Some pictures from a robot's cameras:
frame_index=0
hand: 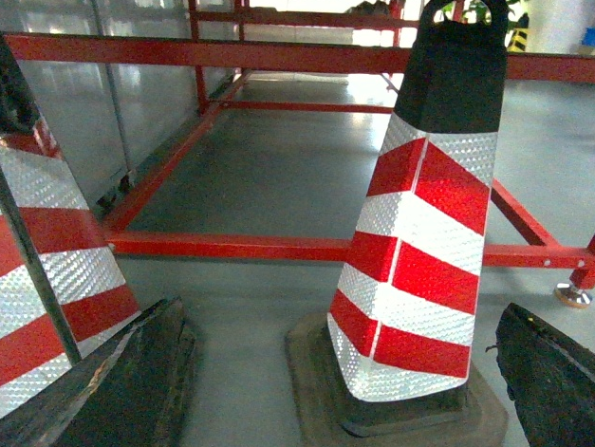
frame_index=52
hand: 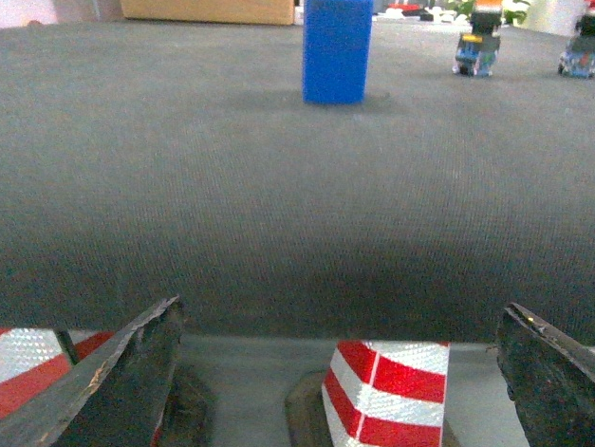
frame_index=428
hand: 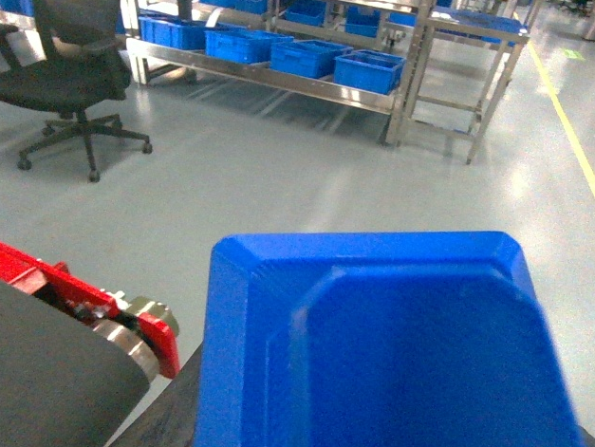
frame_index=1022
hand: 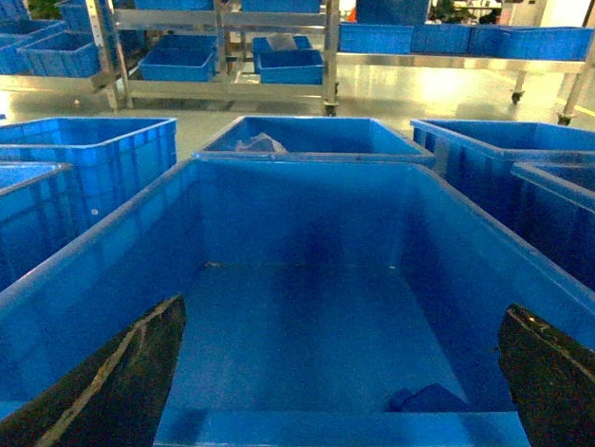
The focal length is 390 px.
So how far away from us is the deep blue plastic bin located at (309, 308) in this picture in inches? The deep blue plastic bin located at (309, 308) appears at a camera distance of 18.3 inches.
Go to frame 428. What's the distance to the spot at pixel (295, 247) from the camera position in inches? The estimated depth of the spot at pixel (295, 247) from the camera is 3.1 inches.
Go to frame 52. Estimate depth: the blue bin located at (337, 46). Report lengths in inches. The estimated depth of the blue bin located at (337, 46) from the camera is 11.2 inches.
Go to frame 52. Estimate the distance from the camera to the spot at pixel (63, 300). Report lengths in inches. The range from the camera to the spot at pixel (63, 300) is 6.9 inches.
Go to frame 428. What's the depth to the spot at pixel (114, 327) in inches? The spot at pixel (114, 327) sits 15.0 inches from the camera.
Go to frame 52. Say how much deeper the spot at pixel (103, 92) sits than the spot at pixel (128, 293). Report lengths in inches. The depth gap between the spot at pixel (128, 293) and the farther spot at pixel (103, 92) is 6.4 inches.
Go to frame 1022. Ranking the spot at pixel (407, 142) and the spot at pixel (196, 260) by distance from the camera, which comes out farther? Comparing how far the spot at pixel (407, 142) and the spot at pixel (196, 260) are from the camera, the farther is the spot at pixel (407, 142).
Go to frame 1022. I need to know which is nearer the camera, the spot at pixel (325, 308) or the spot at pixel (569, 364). Comparing the spot at pixel (325, 308) and the spot at pixel (569, 364), the smaller distance from the camera belongs to the spot at pixel (569, 364).
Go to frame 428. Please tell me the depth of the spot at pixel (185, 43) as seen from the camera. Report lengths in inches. Measured from the camera, the spot at pixel (185, 43) is 102.0 inches away.
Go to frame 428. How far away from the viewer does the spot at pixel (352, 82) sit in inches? By my estimate, the spot at pixel (352, 82) is 92.2 inches from the camera.
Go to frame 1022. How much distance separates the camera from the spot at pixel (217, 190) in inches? The depth at the spot at pixel (217, 190) is 20.7 inches.
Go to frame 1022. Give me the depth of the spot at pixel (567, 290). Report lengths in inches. The camera sees the spot at pixel (567, 290) at a depth of 8.4 inches.
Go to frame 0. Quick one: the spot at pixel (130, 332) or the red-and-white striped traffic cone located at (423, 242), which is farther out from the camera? In terms of distance to the camera, between the red-and-white striped traffic cone located at (423, 242) and the spot at pixel (130, 332) the larger belongs to the red-and-white striped traffic cone located at (423, 242).
